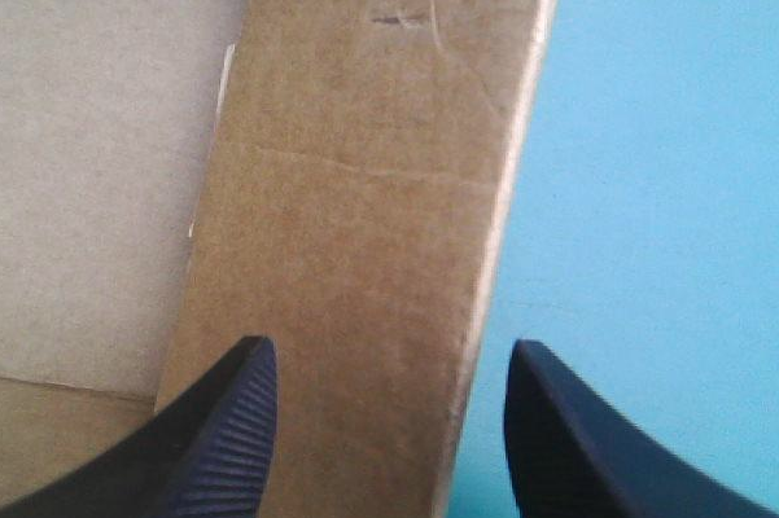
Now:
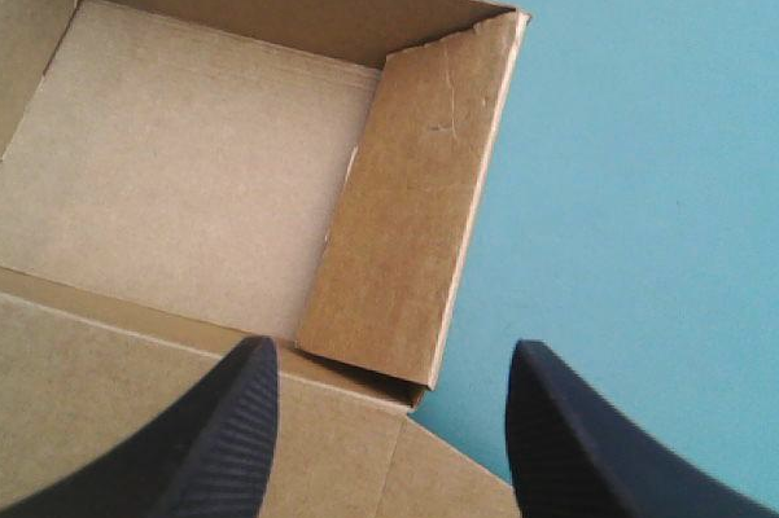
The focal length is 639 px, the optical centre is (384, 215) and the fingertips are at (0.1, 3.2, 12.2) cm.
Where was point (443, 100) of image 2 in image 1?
out of view
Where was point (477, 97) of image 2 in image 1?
out of view
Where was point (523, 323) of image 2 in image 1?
[540, 328]
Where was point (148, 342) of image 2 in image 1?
out of view
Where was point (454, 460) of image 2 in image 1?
out of view
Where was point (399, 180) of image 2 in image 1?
[320, 138]
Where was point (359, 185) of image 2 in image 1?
[243, 131]
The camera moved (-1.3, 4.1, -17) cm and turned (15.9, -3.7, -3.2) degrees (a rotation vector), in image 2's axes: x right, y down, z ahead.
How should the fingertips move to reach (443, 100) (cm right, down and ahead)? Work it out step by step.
Same point in image 1: out of view, so can't triangulate
Depth ≈ 31.7 cm
Right of the camera = (x − centre x) × depth ÷ focal length = (443 − 384) × 31.7 ÷ 639 = 2.9 cm
Down from the camera = (y − centre y) × depth ÷ focal length = (100 − 215) × 31.7 ÷ 639 = -5.7 cm
Offset = (right, down, depth) − fingertips = (2.9, -5.7, 31.7) − (0.1, 3.2, 12.2) = (2.8, -8.9, 19.5) cm
Between the fingers? no
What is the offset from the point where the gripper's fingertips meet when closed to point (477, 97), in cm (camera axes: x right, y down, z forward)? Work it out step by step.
Same point in image 1: out of view, so can't triangulate
Depth ≈ 29.7 cm
Right of the camera = (x − centre x) × depth ÷ focal length = (477 − 384) × 29.7 ÷ 639 = 4.3 cm
Down from the camera = (y − centre y) × depth ÷ focal length = (97 − 215) × 29.7 ÷ 639 = -5.5 cm
Offset = (right, down, depth) − fingertips = (4.3, -5.5, 29.7) − (0.1, 3.2, 12.2) = (4.2, -8.7, 17.5) cm
Between the fingers? no
